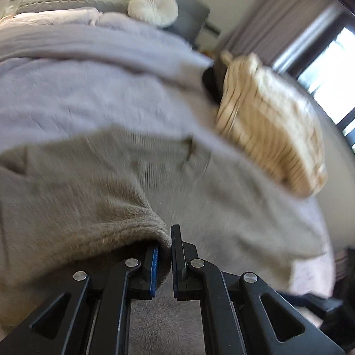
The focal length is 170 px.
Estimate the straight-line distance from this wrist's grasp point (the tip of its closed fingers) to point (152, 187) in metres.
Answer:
0.10

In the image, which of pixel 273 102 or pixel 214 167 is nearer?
pixel 214 167

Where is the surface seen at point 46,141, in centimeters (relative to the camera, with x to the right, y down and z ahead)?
(-17.5, -5.2, 17.3)

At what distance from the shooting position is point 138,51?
396 mm

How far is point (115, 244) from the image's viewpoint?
0.329 ft

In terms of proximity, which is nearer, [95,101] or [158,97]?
[95,101]

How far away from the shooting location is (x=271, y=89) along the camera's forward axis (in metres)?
0.41

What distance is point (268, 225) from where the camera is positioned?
303 millimetres

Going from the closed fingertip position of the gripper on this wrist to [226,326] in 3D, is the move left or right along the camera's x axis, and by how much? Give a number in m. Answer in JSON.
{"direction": "right", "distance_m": 0.025}

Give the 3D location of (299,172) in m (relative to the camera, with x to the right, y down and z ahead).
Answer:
(0.372, -0.018, 0.417)

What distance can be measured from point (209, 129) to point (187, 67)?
0.29 m

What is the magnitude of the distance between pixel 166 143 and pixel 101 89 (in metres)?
0.18

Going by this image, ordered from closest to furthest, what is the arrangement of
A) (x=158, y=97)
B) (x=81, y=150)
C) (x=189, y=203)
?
(x=81, y=150)
(x=189, y=203)
(x=158, y=97)

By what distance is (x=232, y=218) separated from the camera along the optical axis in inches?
10.41

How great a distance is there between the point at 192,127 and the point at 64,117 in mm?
251

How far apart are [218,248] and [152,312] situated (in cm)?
12.6

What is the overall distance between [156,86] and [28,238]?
16.50 inches

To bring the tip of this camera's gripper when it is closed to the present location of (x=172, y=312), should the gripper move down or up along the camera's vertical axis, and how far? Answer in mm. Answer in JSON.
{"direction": "down", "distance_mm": 104}

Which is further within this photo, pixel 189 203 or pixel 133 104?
pixel 133 104

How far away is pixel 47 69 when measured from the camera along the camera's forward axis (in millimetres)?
239

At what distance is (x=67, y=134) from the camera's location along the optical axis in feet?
0.65

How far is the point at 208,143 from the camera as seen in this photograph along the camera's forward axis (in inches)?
13.49

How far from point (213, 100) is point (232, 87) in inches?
3.62

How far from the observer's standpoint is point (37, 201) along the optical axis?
127 millimetres

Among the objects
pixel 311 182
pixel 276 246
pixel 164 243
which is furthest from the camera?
pixel 311 182

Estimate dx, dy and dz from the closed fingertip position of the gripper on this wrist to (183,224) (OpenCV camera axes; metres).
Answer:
(0.017, 0.019, 0.086)

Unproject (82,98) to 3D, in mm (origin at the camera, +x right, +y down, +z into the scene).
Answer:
(-169, -146, 248)
